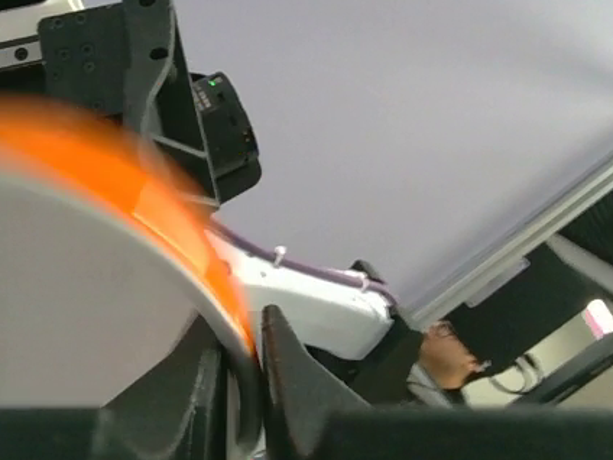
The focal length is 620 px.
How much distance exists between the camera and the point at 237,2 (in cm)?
73.6

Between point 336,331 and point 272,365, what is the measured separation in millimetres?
403

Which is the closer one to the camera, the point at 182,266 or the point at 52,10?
the point at 182,266

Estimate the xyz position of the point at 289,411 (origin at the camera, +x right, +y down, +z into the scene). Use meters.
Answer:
(-0.002, 0.023, 0.079)

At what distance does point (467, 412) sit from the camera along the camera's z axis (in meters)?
0.035

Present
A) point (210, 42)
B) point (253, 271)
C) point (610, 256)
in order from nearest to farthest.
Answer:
point (253, 271), point (210, 42), point (610, 256)

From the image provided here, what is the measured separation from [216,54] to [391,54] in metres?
0.224

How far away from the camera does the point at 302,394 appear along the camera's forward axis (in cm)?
8.7

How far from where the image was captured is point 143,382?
3.60 inches

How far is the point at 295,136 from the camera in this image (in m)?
0.811

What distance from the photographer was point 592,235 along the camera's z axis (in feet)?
13.339

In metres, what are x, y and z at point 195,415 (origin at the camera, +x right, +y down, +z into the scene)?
(-0.014, 0.023, 0.078)

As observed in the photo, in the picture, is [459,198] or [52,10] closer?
[52,10]

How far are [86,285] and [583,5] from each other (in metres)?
0.871

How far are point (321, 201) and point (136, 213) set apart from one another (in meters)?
0.738

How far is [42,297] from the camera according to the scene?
0.149 meters

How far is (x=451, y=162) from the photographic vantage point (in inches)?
34.60

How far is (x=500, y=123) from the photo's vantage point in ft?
2.876

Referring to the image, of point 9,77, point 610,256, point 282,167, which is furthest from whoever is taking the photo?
point 610,256

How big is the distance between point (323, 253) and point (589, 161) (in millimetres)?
410

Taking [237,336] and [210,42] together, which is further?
[210,42]

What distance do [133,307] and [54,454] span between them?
12.0cm

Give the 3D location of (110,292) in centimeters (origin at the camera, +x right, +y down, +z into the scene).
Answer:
(-4.8, 1.5, 14.7)
